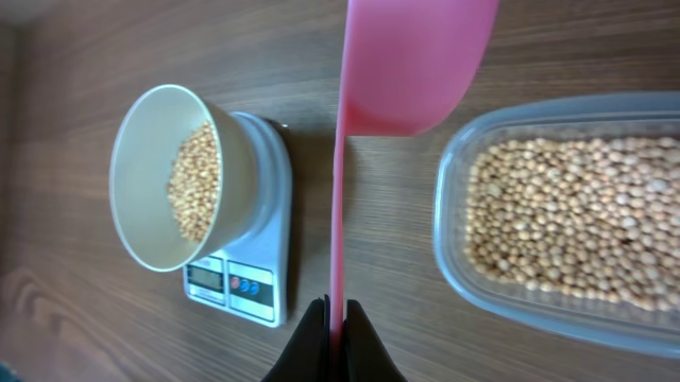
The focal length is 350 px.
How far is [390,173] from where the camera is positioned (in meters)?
0.302

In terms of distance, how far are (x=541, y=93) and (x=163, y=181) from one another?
1.217 ft

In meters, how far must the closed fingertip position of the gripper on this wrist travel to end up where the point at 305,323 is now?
0.019

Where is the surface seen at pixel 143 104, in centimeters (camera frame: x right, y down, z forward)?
(-18.5, -8.3, 32.9)

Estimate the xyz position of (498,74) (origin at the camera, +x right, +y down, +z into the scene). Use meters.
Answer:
(0.123, -0.088, 0.259)

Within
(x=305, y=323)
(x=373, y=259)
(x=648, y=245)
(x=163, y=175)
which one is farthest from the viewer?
(x=163, y=175)

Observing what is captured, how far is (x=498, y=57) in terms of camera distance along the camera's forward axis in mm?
259

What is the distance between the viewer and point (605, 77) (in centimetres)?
22.5

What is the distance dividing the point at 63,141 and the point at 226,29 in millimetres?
465

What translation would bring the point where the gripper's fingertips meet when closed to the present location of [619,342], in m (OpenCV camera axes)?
(0.135, 0.037, 0.068)

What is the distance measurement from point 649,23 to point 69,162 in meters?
0.810

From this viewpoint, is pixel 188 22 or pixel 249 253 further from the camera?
pixel 188 22

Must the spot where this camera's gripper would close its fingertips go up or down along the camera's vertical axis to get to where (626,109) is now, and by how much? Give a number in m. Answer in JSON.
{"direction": "up", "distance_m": 0.073}

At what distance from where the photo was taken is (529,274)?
209mm

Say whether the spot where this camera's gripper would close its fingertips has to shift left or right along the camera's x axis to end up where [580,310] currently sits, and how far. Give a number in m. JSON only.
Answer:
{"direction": "right", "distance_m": 0.136}

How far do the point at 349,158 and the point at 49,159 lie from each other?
0.688 metres

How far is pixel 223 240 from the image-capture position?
300mm

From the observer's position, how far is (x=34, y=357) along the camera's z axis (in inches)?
27.06

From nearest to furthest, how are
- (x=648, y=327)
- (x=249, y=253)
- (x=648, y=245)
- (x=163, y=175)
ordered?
(x=648, y=327) → (x=648, y=245) → (x=249, y=253) → (x=163, y=175)

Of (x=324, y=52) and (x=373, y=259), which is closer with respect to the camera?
(x=373, y=259)

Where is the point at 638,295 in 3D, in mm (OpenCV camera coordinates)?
(164, 57, 185)

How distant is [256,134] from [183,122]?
88 mm

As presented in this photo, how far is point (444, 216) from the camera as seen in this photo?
0.674 ft

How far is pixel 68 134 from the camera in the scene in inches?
25.21

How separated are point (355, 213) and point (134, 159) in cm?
24.0

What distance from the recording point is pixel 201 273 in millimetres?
399

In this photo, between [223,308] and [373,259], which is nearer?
[373,259]
